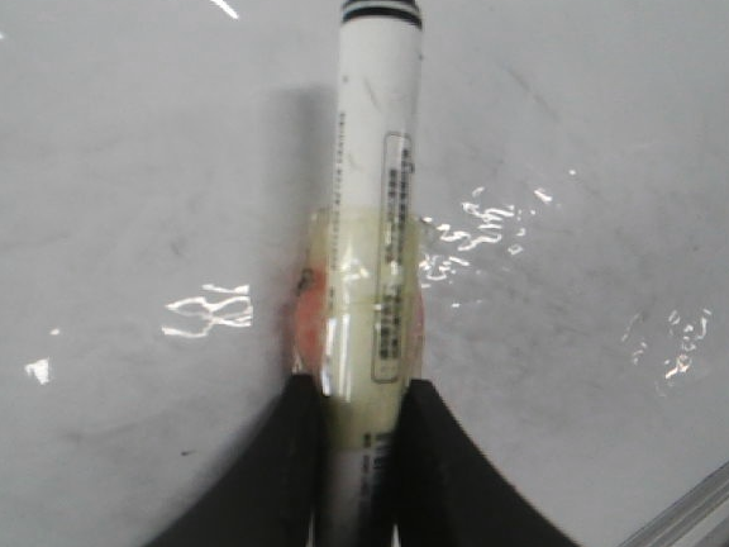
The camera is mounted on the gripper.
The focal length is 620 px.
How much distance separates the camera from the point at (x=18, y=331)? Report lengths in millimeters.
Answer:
roughly 92 mm
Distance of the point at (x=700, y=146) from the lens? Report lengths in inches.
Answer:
roughly 8.0 in
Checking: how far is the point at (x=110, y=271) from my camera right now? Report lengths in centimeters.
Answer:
roughly 9.9 cm
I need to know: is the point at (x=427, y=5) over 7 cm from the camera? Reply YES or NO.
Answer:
YES
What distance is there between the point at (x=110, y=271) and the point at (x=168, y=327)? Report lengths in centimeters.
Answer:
roughly 1.3 cm
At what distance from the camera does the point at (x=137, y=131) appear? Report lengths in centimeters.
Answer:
roughly 10.2 cm
